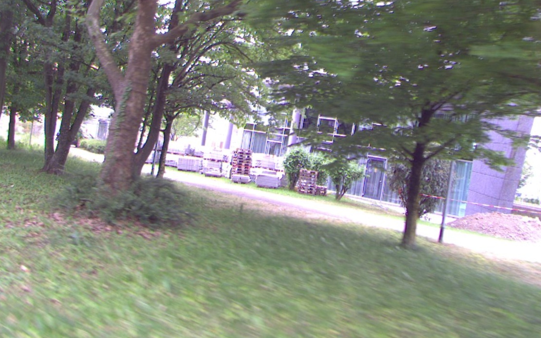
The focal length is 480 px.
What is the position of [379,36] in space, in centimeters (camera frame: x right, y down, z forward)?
(86, -101, 368)

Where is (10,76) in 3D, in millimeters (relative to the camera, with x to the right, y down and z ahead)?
(-9645, -3325, 18071)

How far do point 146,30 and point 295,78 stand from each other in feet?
10.3

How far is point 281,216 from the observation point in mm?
12504

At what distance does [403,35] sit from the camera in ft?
12.0

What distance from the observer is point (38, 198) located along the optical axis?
972 cm

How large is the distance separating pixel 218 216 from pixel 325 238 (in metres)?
2.72

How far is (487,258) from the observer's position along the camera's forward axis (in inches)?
414

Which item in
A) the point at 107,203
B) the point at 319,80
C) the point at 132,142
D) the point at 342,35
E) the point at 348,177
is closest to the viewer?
the point at 342,35

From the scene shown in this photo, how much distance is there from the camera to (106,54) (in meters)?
8.60

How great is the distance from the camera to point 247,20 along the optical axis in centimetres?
440

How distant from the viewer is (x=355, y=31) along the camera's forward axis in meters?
3.80

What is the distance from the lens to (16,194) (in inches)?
387

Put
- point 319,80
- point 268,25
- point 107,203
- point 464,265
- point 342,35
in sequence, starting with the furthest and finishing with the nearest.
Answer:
point 319,80
point 464,265
point 107,203
point 268,25
point 342,35

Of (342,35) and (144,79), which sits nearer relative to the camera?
(342,35)

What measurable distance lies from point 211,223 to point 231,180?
1564 centimetres

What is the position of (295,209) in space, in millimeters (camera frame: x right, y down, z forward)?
(831, 1288, 15847)

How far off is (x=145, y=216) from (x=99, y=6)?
4203 mm

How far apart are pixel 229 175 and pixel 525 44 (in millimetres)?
23738

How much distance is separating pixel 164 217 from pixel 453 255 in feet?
20.8

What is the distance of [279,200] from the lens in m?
18.3

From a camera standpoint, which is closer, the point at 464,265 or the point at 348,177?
the point at 464,265

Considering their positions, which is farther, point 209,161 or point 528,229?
point 209,161
